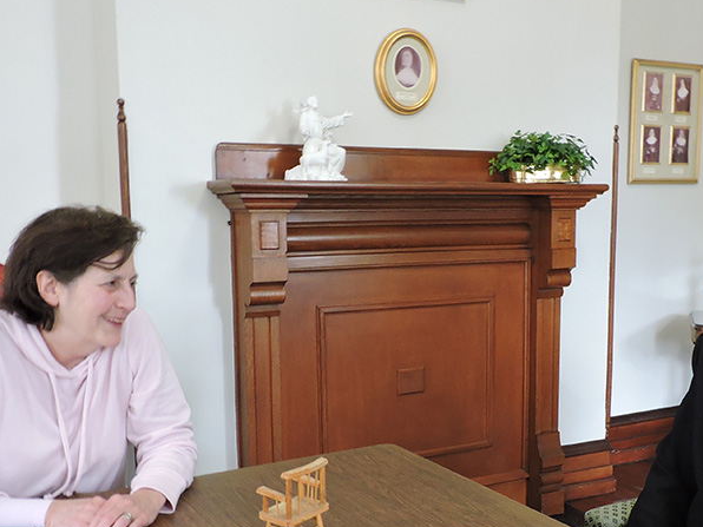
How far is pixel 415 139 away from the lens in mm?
2890

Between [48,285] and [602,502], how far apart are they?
245cm

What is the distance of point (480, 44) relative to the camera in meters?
2.95

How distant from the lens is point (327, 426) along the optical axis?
9.14ft

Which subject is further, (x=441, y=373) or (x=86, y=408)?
(x=441, y=373)

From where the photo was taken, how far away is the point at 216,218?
2.66 meters

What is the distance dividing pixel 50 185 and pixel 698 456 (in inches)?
88.4

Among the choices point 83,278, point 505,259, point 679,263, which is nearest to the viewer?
point 83,278

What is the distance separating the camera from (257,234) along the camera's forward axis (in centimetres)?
251

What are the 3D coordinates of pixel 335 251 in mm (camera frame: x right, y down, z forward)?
(-52, -41, 2751)

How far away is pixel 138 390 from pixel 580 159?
1.93 m

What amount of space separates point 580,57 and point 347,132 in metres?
1.07

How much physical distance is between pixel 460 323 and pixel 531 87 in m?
0.97

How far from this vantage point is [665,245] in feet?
12.6

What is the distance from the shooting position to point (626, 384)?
3.83m

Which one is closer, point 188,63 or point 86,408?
point 86,408

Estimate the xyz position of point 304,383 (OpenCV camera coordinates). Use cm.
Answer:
(-16, 41, 274)

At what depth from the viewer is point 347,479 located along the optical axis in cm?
146

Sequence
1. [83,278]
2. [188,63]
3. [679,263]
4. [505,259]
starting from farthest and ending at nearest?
[679,263], [505,259], [188,63], [83,278]

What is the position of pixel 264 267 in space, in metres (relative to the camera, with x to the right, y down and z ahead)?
(-0.27, 0.01, 2.54)

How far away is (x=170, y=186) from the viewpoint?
2.59m

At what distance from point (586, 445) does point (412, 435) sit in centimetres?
87

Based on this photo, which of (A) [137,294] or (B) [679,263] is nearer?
(A) [137,294]
